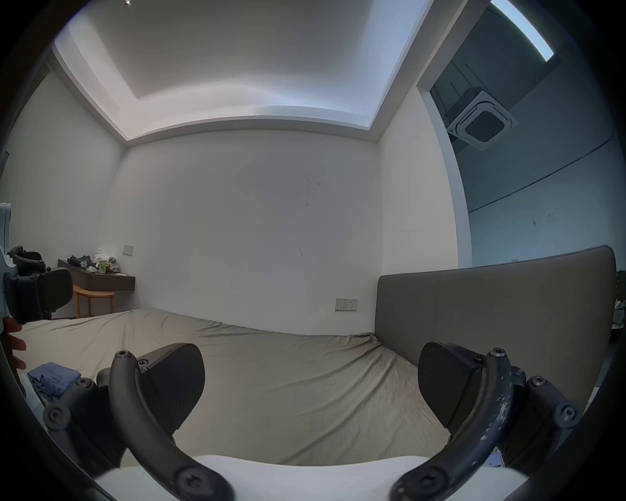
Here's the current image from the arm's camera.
How far away does the spot at pixel (182, 131) sit from the point where this was shot? [metres]

1.51m

The spot at pixel (359, 202) — depth? [metres]

1.59m

What is the depth value of the spot at pixel (327, 112)? [metres]

1.63m

